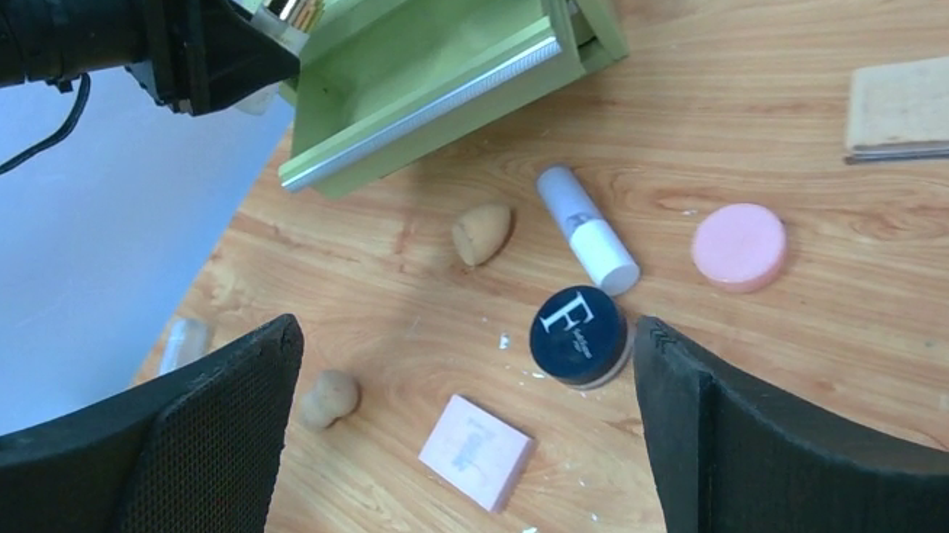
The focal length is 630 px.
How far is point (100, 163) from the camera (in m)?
0.702
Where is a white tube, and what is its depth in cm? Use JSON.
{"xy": [600, 250], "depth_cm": 41.2}
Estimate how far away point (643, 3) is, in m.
0.551
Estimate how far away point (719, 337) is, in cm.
37.1
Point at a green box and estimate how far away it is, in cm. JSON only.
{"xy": [470, 21], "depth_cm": 52.5}
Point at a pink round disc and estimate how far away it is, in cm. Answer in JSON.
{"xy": [740, 233], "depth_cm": 37.7}
